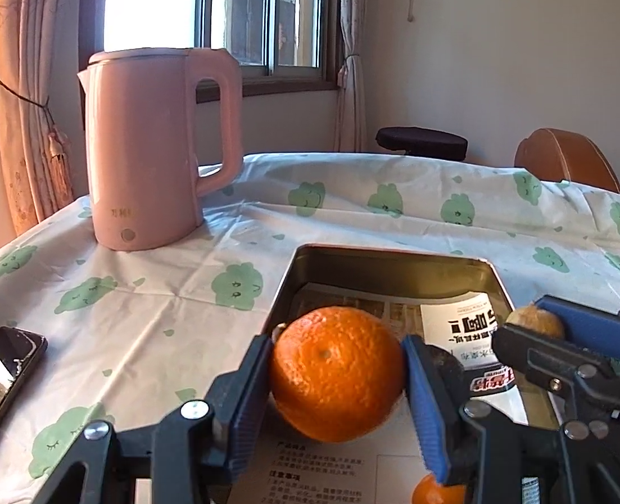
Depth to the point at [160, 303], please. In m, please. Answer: 0.261
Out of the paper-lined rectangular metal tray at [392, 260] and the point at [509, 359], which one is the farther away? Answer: paper-lined rectangular metal tray at [392, 260]
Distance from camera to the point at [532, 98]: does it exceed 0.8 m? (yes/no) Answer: yes
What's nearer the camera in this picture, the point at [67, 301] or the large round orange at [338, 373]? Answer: large round orange at [338, 373]
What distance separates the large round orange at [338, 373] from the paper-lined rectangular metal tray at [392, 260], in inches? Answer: 6.6
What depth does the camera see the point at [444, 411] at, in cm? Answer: 7.3
